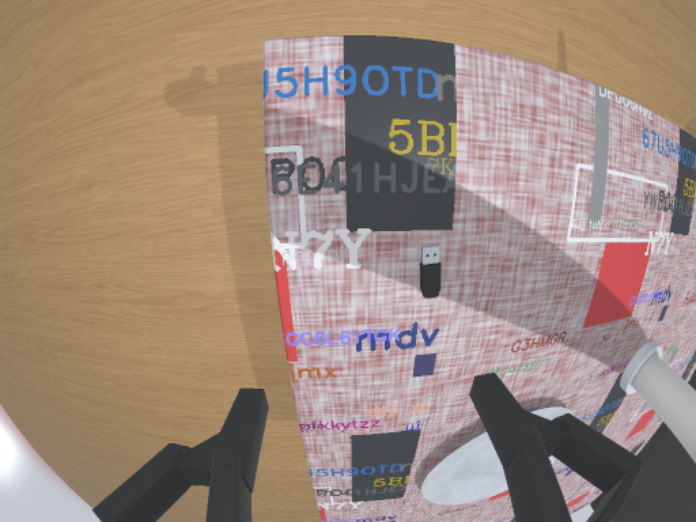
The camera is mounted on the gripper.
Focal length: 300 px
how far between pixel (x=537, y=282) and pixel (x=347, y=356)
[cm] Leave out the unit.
17.2
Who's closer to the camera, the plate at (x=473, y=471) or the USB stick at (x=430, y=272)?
USB stick
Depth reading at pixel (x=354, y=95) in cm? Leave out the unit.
16.7
